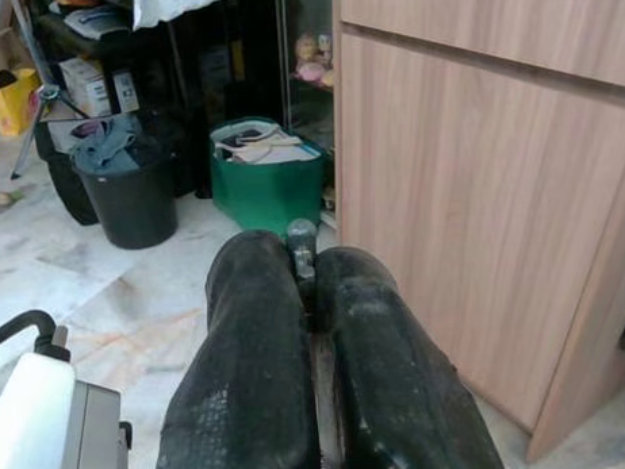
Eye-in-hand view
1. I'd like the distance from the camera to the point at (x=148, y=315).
140.3 cm
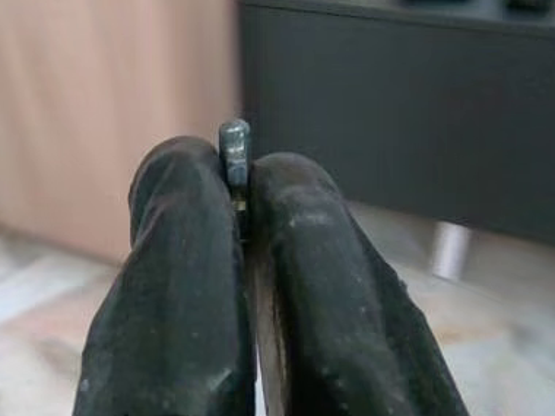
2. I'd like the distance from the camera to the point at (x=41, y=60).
82.6 cm
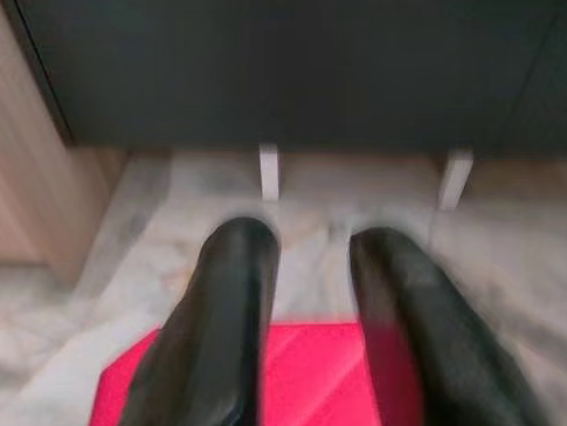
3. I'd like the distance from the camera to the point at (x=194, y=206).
106.6 cm
